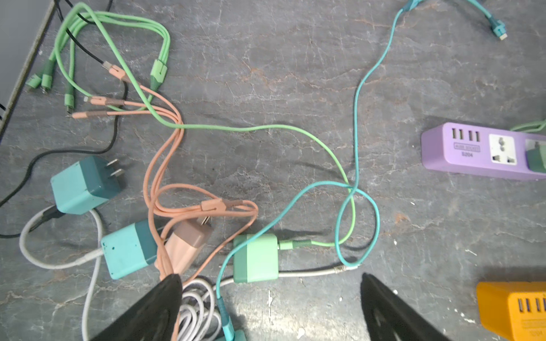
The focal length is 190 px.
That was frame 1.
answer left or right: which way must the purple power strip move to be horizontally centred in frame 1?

Left

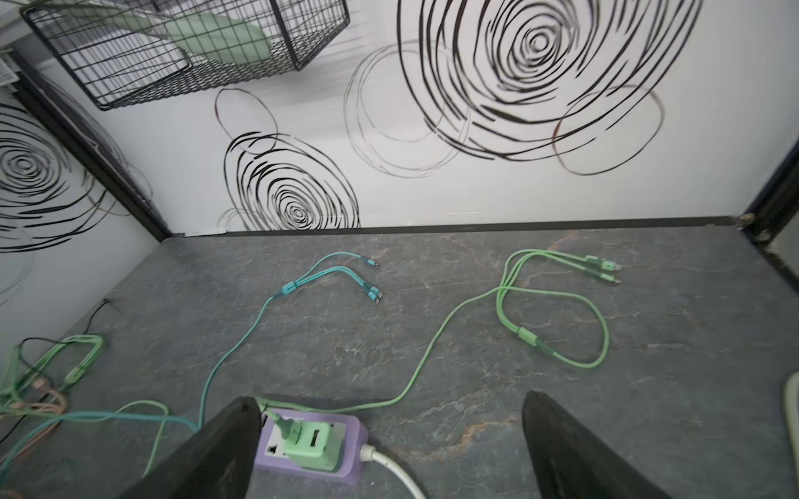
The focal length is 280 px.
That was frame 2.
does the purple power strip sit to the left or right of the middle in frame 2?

Left

